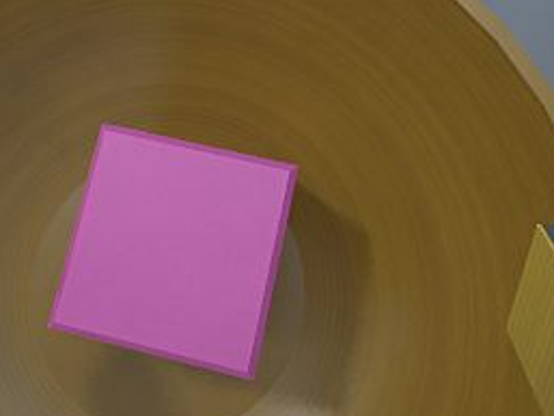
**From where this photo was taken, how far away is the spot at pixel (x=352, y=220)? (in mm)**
158

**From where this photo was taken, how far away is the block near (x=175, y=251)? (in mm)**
120

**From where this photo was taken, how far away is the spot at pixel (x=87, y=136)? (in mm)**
162

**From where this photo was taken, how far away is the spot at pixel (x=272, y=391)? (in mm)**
162

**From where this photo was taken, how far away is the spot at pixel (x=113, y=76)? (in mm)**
155

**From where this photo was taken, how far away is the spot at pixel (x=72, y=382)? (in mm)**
162

